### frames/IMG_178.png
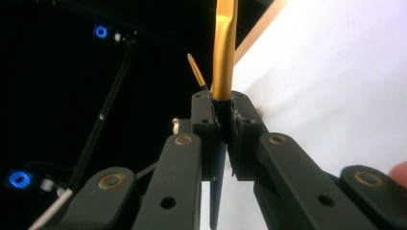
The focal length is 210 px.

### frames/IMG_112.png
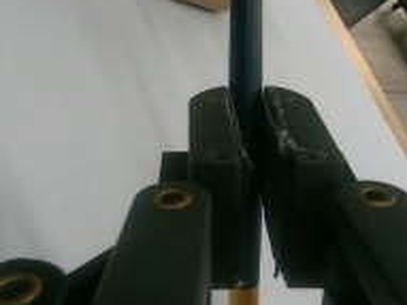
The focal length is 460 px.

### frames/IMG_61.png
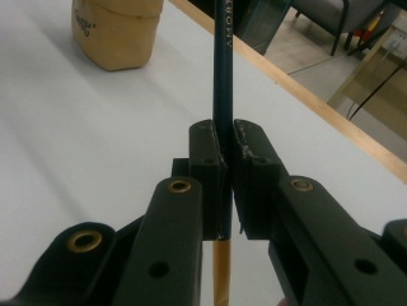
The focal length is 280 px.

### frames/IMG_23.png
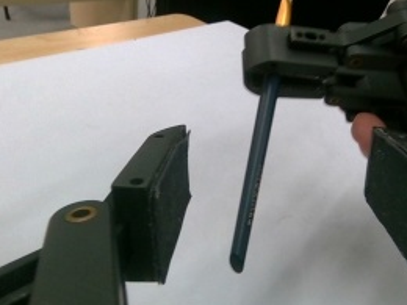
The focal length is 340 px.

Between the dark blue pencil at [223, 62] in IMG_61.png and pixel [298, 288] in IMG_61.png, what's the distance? 66mm.
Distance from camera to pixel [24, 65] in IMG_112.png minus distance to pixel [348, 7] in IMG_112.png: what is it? -1637mm.
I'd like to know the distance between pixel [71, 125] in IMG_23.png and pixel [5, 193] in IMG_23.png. 79mm.
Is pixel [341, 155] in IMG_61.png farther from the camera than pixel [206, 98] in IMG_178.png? Yes.
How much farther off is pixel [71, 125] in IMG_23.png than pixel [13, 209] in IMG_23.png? 71mm.
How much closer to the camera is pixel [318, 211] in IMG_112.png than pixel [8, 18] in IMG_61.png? 190mm.
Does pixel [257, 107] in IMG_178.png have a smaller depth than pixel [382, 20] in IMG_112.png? Yes.
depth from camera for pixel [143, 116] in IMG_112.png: 201mm.
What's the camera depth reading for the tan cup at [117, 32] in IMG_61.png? 240mm.
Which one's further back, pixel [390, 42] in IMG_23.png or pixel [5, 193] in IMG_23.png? Pixel [5, 193] in IMG_23.png.
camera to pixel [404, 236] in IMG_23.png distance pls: 81mm.
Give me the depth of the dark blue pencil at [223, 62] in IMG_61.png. 87mm.
